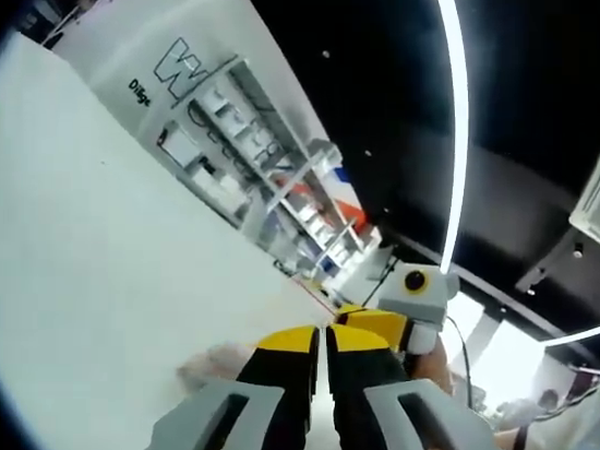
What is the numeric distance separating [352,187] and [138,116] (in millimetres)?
3861

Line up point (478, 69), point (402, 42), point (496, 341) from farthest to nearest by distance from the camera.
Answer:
1. point (496, 341)
2. point (402, 42)
3. point (478, 69)

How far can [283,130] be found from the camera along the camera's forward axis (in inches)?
108.33

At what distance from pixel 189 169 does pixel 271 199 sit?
3.403 ft

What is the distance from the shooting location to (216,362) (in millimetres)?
188

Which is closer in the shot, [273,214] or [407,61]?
[407,61]

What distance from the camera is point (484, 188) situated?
2.190 m

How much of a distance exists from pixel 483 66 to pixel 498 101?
365 mm

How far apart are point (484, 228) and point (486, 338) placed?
9.234 feet

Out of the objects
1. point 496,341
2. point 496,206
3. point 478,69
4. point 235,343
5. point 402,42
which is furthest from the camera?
point 496,341

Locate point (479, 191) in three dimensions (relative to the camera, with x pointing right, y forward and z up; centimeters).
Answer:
(227.3, 229.3, 43.4)

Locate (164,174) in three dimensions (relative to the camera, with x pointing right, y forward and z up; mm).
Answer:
(-549, 803, 200)

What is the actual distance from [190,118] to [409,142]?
275.6 centimetres

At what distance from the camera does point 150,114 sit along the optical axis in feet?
3.817

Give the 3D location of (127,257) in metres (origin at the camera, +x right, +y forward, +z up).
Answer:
(-0.195, 0.205, -0.035)

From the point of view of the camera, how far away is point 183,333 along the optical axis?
0.188 metres

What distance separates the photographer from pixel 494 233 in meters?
2.545

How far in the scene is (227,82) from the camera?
231.8 centimetres

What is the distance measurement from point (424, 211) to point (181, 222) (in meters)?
3.911

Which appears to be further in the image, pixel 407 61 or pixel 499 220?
pixel 499 220

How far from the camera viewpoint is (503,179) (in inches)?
73.18

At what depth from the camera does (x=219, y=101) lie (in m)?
2.036
